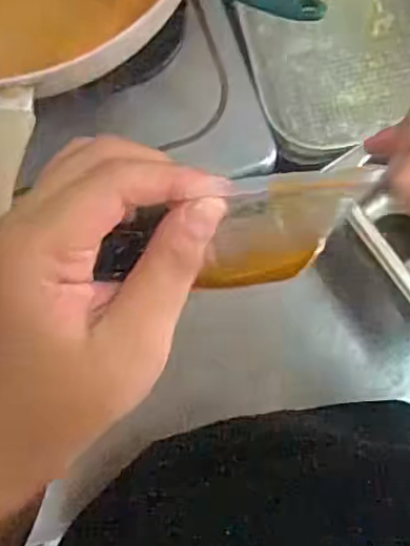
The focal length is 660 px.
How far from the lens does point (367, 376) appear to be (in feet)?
1.940

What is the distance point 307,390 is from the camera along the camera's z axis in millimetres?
578

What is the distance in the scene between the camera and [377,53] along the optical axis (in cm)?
64.8

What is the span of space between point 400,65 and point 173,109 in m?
0.249

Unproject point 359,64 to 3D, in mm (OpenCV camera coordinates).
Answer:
(154, -208, 649)

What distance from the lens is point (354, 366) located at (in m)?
0.592

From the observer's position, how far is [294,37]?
66.4 cm

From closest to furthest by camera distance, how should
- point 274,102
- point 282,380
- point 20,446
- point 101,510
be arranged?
point 20,446
point 101,510
point 282,380
point 274,102

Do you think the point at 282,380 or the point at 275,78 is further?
the point at 275,78

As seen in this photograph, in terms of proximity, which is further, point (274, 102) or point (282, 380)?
point (274, 102)

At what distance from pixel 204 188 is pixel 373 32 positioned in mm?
507

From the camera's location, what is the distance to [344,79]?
64.6 cm

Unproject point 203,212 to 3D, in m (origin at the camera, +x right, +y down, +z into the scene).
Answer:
(0.000, -0.021, 0.226)

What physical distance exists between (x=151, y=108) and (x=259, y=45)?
17.7cm

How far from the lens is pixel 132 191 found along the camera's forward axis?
21.8 centimetres

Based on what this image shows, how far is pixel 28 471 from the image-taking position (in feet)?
0.818

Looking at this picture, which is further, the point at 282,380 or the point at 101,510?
the point at 282,380

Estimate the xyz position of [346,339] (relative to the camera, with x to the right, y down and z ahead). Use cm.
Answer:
(13.0, 6.1, 59.4)

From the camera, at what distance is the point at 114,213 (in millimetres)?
217

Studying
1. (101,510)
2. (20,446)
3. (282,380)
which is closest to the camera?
(20,446)

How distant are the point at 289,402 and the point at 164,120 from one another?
0.261m

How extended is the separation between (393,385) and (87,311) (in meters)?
0.433
